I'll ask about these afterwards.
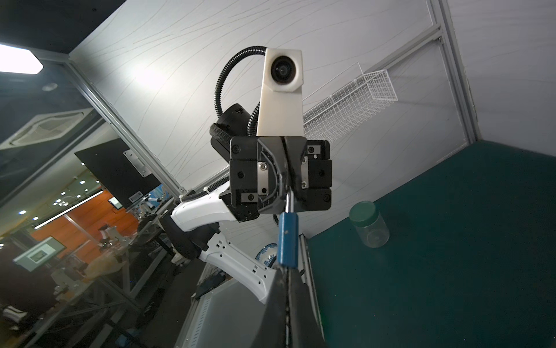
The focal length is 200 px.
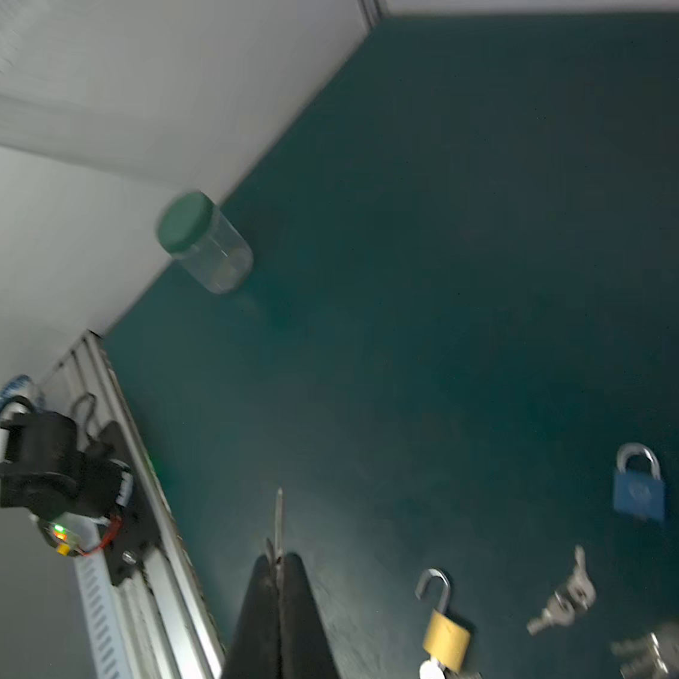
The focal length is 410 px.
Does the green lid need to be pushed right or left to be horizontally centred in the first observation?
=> left
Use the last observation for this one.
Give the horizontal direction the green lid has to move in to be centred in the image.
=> right
